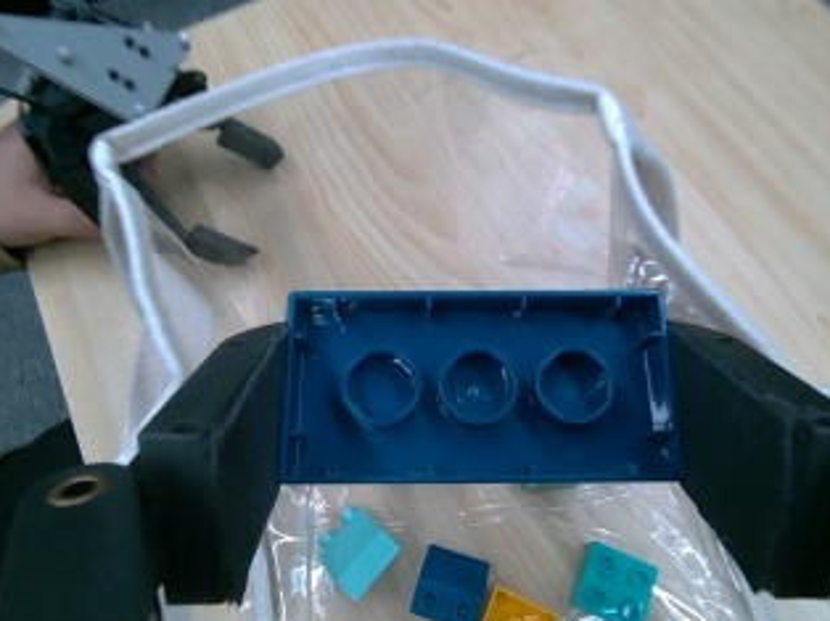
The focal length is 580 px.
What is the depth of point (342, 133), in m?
0.404
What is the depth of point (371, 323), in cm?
8.8
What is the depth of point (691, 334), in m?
0.088
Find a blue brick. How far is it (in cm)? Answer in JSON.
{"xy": [450, 593], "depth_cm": 26.4}
